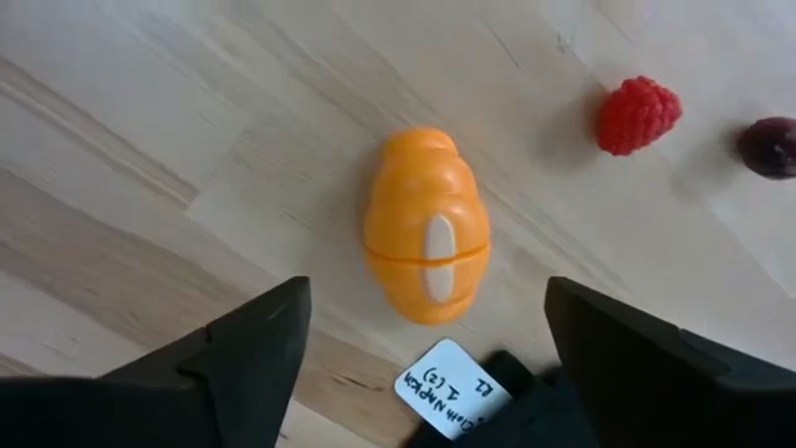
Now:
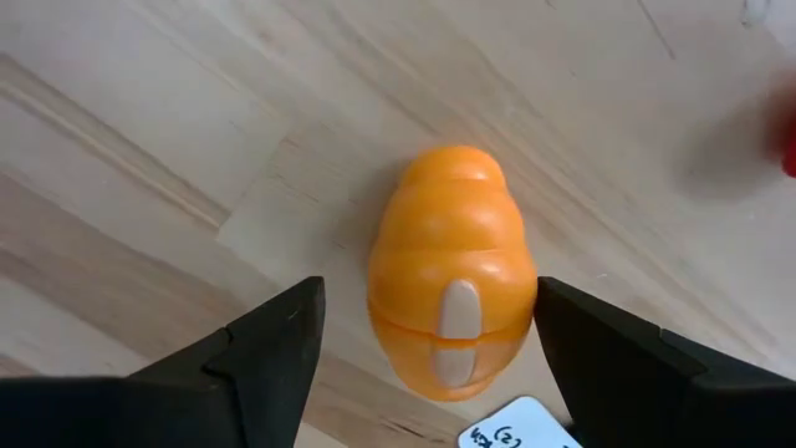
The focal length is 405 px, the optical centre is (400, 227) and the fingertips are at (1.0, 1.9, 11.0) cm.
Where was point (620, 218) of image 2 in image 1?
[499, 185]
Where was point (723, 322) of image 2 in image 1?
[580, 264]
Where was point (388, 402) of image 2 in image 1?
[335, 356]
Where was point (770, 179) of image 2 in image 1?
[592, 154]
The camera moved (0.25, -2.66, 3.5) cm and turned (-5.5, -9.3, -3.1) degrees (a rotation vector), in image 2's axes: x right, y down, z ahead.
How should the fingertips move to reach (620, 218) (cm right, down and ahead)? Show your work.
Same point in image 1: (499, 185)
Lens distortion: small
Without the rotation = (499, 185) rotated by (5.5, 9.3, 3.1) degrees = (578, 149)
Parallax in y = 149 − 218 = -69 px
Pixels from centre = 149 − 227 = -78 px
Depth = (focal length × move down − pixels from centre × move ahead) ÷ parallax = (405 × (-2.66) − (-78) × 3.5) ÷ (-69) = (-1077.3 − (-273)) ÷ (-69) = -804.3 ÷ (-69) = 11.7 cm
Right of the camera = (x − centre x) × depth ÷ focal length = (620 − 400) × 11.7 ÷ 405 = 6.4 cm
Down from the camera = (y − centre y) × depth ÷ focal length = (218 − 227) × 11.7 ÷ 405 = -0.3 cm
From the fingertips = (right, down, depth) − fingertips = (6.4, -0.3, 11.7) − (1.0, 1.9, 11.0) = (5.4, -2.2, 0.7) cm
Between the fingers? no
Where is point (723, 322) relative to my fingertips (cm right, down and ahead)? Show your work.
Same point in image 1: (580, 264)
Lens distortion: small
Without the rotation = (580, 264) rotated by (5.5, 9.3, 3.1) degrees = (663, 239)
Parallax in y = 239 − 322 = -83 px
Pixels from centre = 239 − 227 = 12 px
Depth = (focal length × move down − pixels from centre × move ahead) ÷ parallax = (405 × (-2.66) − 12 × 3.5) ÷ (-83) = (-1077.3 − 42) ÷ (-83) = -1119.3 ÷ (-83) = 13.5 cm
Right of the camera = (x − centre x) × depth ÷ focal length = (723 − 400) × 13.5 ÷ 405 = 10.8 cm
Down from the camera = (y − centre y) × depth ÷ focal length = (322 − 227) × 13.5 ÷ 405 = 3.2 cm
From the fingertips = (right, down, depth) − fingertips = (10.8, 3.2, 13.5) − (1.0, 1.9, 11.0) = (9.8, 1.3, 2.5) cm
Between the fingers? no
